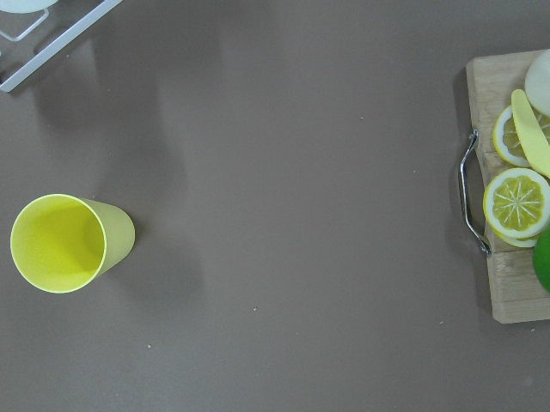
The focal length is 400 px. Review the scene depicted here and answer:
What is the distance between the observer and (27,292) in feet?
1.286

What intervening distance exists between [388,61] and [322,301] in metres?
0.233

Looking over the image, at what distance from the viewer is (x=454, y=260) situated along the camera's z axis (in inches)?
14.64

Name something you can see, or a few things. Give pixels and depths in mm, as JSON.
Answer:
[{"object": "yellow cup", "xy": [64, 242], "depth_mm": 360}]

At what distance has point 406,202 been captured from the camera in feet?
1.224

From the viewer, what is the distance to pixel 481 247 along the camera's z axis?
36.3cm

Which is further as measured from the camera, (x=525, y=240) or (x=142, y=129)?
(x=142, y=129)

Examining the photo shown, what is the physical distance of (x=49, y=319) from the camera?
0.391m

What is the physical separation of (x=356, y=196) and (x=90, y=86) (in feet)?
0.905

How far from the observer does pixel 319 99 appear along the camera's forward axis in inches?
14.78

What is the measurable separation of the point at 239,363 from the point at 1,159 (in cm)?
30.6

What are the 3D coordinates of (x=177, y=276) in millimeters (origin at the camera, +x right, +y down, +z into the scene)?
(-94, 66, 385)

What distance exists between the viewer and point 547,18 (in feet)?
1.193

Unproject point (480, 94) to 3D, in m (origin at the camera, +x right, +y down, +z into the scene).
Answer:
(0.181, -0.100, 0.352)

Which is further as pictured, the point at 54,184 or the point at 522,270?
the point at 54,184

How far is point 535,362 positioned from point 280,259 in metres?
0.256

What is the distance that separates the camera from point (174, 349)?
386 millimetres

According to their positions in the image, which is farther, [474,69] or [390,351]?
[390,351]
